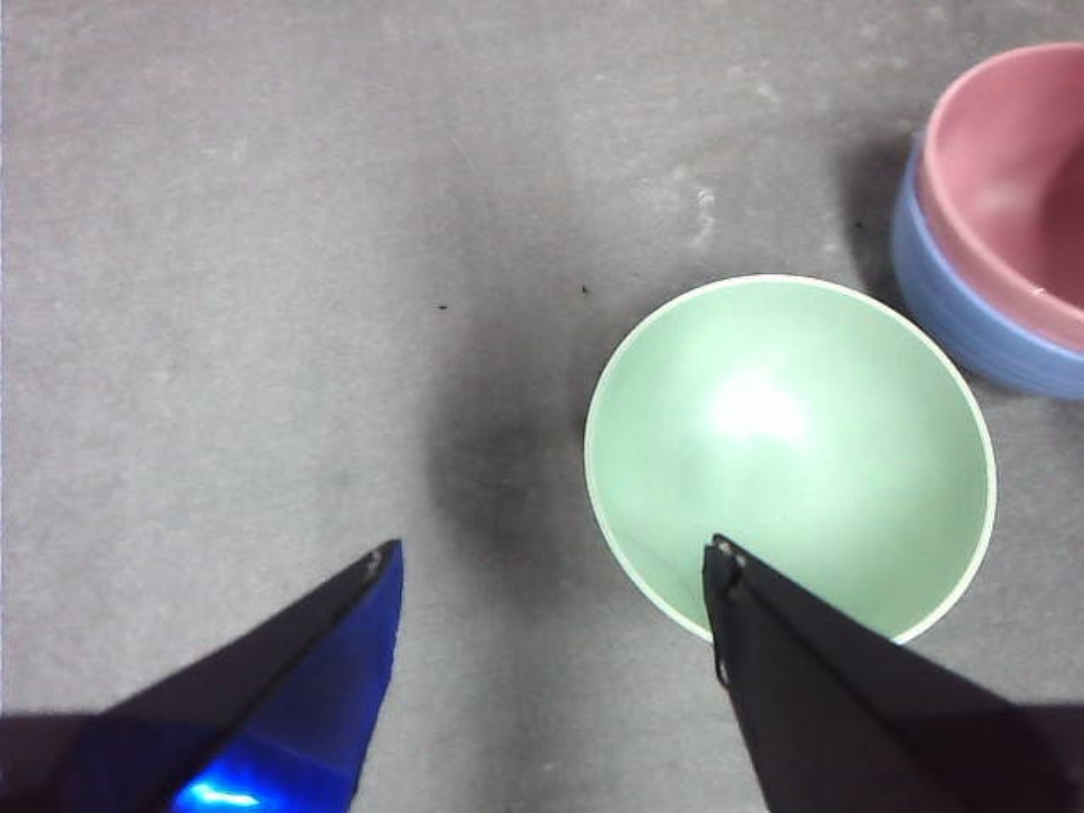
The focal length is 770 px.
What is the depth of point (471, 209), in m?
0.419
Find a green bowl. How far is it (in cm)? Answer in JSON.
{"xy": [776, 414], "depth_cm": 35.8}
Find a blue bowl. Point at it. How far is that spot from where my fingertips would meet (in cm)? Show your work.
Where the fingertips would meet: pixel (554, 562), depth ≈ 13.3 cm
Blue bowl: pixel (984, 339), depth ≈ 31.2 cm
Ahead = object depth - fingertip depth = 31.2 - 13.3 = 17.9 cm
Right of the fingertips ≈ 17.3 cm
Down from the fingertips ≈ -5.4 cm
Distance = sqrt(ahead^2 + right^2 + down^2) = sqrt(17.9^2 + 17.3^2 + (-5.4)^2) = 25.5 cm
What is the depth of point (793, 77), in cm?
43.9
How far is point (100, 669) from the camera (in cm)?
34.6
